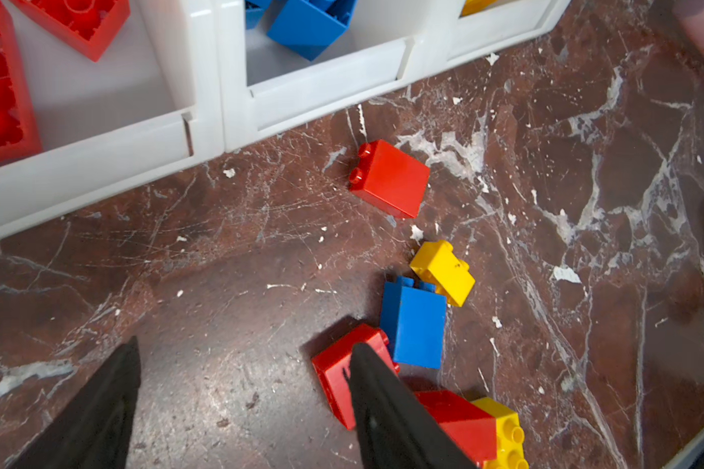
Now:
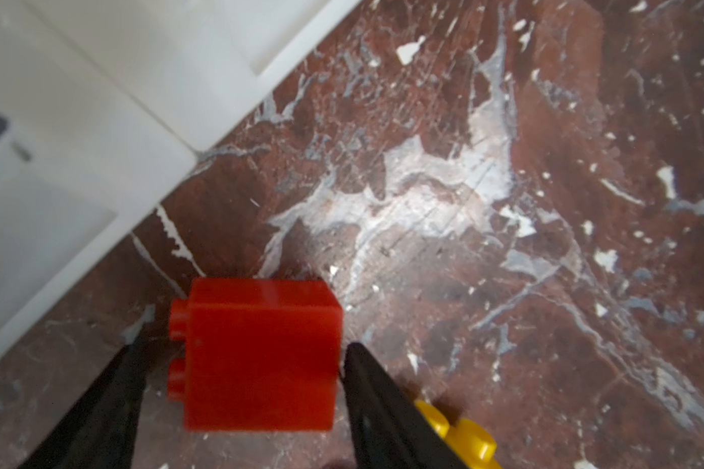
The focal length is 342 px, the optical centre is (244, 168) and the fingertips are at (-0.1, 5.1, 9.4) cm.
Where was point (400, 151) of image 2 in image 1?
[448, 134]
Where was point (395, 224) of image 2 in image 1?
[441, 162]
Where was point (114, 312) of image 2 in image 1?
[329, 143]
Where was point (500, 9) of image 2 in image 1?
[487, 102]
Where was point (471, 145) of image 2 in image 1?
[471, 145]
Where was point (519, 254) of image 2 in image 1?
[482, 199]
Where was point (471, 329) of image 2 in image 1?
[460, 223]
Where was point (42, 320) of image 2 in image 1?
[299, 129]
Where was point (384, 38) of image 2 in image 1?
[449, 91]
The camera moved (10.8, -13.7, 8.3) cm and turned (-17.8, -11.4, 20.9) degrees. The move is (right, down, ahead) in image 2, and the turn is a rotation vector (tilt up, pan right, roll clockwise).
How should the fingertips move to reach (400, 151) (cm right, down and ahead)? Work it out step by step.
Match in image 1: (448, 134)
Lens distortion: small
Without the rotation = (448, 134) rotated by (17.8, 11.4, -20.9) degrees = (533, -106)
Parallax in y = -106 - 151 = -257 px
Pixels from centre = -106 - 168 = -274 px
Depth = (focal length * move down - pixels from centre * move ahead) / parallax = (342 * (-13.7) - (-274) * 8.3) / (-257) = (-4685.4 - (-2274.2)) / (-257) = -2411.2 / (-257) = 9.4 cm
Right of the camera = (x - centre x) * depth / focal length = (400 - 244) * 9.4 / 342 = 4.3 cm
Down from the camera = (y - centre y) * depth / focal length = (151 - 168) * 9.4 / 342 = -0.5 cm
Offset = (right, down, depth) - fingertips = (4.3, -0.5, 9.4) - (-0.1, 5.1, 9.4) = (4.4, -5.6, 0.0) cm
Between the fingers? no
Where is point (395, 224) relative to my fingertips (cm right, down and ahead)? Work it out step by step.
Match in image 1: (441, 162)
Lens distortion: small
Without the rotation = (441, 162) rotated by (17.8, 11.4, -20.9) degrees = (529, -63)
Parallax in y = -63 - 224 = -287 px
Pixels from centre = -63 - 168 = -231 px
Depth = (focal length * move down - pixels from centre * move ahead) / parallax = (342 * (-13.7) - (-231) * 8.3) / (-287) = (-4685.4 - (-1917.3)) / (-287) = -2768.1 / (-287) = 9.6 cm
Right of the camera = (x - centre x) * depth / focal length = (395 - 244) * 9.6 / 342 = 4.2 cm
Down from the camera = (y - centre y) * depth / focal length = (224 - 168) * 9.6 / 342 = 1.6 cm
Offset = (right, down, depth) - fingertips = (4.2, 1.6, 9.6) - (-0.1, 5.1, 9.4) = (4.3, -3.5, 0.2) cm
Between the fingers? no
